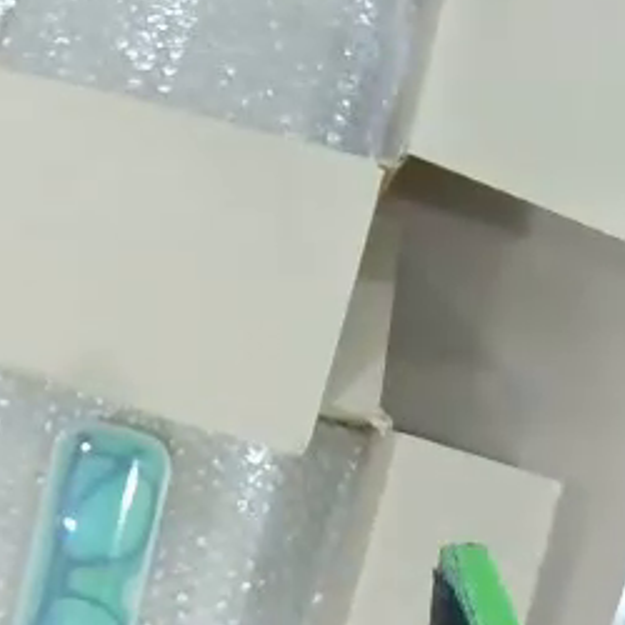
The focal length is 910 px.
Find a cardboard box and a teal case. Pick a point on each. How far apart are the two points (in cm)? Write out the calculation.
Cardboard box: pixel (6, 168), depth ≈ 40.5 cm
Teal case: pixel (101, 518), depth ≈ 43.6 cm
Offset in the image plane ≈ 17.0 cm
Depth offset = 43.6 − 40.5 = 3.1 cm
Distance = √(offset in the image plane² + depth offset²) = √(17.0² + 3.1²) = 17.3 cm
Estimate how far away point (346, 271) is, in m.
0.391
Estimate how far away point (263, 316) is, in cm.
40.2
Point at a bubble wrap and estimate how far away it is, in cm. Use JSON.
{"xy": [256, 531], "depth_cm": 46.6}
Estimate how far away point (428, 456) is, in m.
0.381
